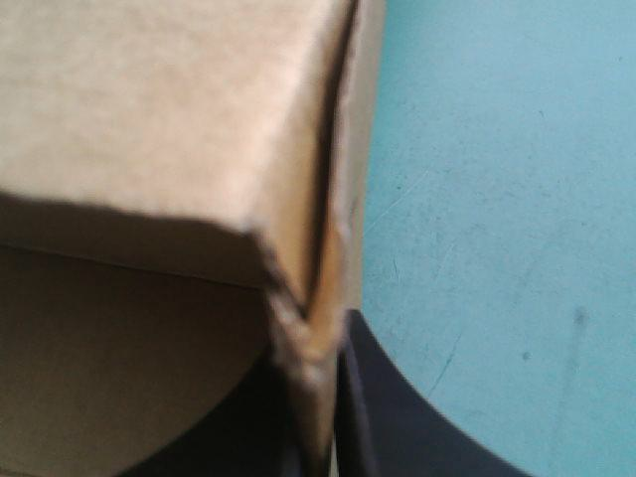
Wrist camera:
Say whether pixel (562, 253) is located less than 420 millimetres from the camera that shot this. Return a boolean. True
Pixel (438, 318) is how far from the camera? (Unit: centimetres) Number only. 25.6
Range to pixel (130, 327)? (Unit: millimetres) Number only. 236
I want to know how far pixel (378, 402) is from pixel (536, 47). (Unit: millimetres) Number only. 365
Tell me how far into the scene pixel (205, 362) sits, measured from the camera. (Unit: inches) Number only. 9.2
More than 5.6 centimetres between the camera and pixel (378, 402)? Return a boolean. True
